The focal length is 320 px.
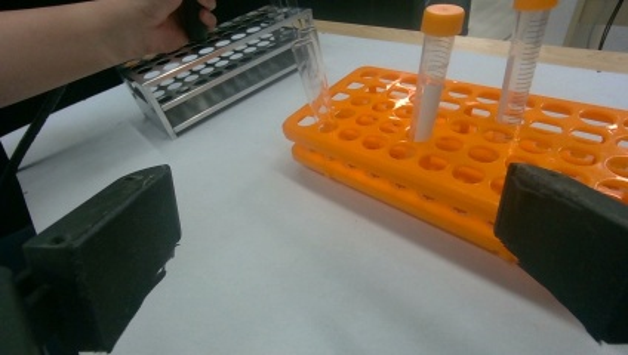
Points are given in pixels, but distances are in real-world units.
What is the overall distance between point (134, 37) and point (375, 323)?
14.55 inches

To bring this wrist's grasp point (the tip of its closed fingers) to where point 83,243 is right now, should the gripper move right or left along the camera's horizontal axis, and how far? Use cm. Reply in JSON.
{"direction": "left", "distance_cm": 4.9}

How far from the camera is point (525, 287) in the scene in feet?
0.602

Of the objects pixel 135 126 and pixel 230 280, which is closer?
pixel 230 280

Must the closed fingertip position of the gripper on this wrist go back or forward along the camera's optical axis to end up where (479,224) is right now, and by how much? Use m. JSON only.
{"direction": "forward", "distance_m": 0.080}

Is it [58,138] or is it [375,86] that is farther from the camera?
[58,138]

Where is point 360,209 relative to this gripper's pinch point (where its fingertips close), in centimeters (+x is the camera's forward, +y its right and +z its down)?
(13.9, 2.8, 1.9)

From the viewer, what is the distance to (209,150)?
0.355 meters

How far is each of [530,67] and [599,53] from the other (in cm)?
31.5

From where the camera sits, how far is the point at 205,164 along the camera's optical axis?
0.334 metres

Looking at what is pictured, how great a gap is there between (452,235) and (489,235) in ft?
0.106

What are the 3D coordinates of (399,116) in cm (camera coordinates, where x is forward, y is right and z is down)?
(25.7, 6.8, -4.9)

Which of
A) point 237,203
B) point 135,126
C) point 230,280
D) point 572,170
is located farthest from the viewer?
point 135,126

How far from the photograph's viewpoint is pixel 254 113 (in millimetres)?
398

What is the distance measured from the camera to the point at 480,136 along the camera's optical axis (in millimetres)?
214

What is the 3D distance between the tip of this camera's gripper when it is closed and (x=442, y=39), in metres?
0.119

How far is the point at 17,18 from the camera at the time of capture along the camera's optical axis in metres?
0.293

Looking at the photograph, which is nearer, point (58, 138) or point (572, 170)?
point (572, 170)

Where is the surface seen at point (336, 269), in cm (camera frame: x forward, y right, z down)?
(21.5, 1.6, 6.2)

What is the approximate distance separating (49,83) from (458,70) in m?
0.448

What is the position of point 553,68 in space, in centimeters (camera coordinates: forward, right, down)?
(35.3, 26.5, -12.0)

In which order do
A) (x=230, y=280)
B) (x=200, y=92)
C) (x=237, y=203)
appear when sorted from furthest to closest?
(x=200, y=92), (x=237, y=203), (x=230, y=280)

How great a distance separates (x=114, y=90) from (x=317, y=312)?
53.6cm

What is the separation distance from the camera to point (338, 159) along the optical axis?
242 millimetres

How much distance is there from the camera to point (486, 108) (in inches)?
9.45

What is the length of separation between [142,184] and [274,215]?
19.0 centimetres

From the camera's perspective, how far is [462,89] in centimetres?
26.5
